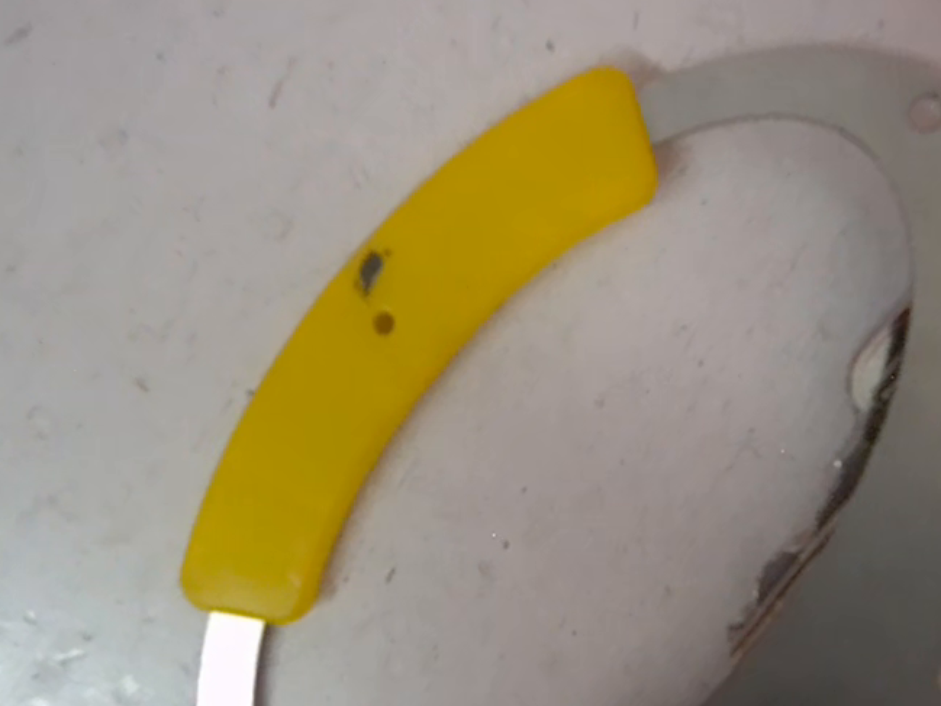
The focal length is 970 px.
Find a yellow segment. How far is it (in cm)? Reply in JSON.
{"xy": [429, 315], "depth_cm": 12.6}
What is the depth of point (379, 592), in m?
0.13
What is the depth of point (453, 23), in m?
0.13
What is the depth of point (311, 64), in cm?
12.8
